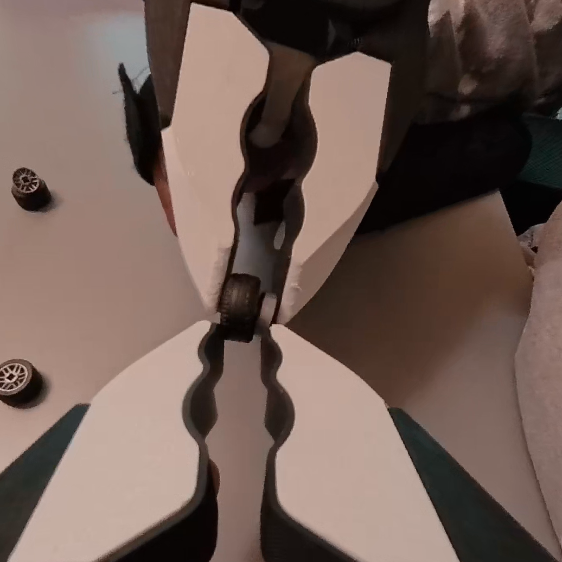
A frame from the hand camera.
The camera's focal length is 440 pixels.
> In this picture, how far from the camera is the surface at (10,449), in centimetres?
about 17.2 centimetres
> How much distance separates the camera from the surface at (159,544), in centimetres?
about 5.8 centimetres
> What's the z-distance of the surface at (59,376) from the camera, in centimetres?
about 19.8 centimetres
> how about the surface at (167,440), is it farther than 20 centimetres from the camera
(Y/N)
N
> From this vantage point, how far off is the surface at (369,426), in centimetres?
about 8.7 centimetres
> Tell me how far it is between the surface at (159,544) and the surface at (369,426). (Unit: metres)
about 0.047 metres
